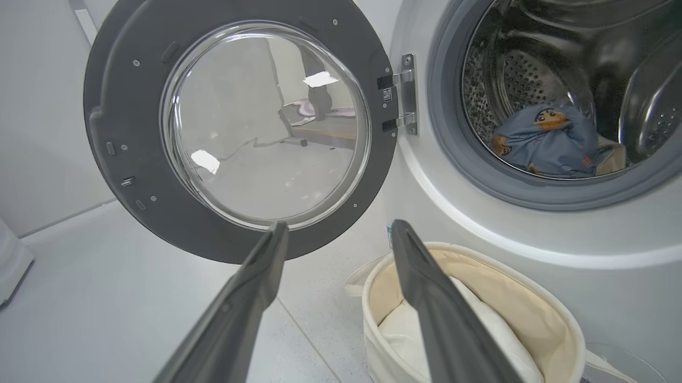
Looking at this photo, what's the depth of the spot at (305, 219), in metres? 0.461 m
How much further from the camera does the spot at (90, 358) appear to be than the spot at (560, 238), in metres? 0.285 m
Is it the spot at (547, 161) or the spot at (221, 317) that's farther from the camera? the spot at (547, 161)
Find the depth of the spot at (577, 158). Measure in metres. 0.385 m
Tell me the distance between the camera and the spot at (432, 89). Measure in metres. 0.432 m
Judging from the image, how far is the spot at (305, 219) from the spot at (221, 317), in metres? 0.400 m
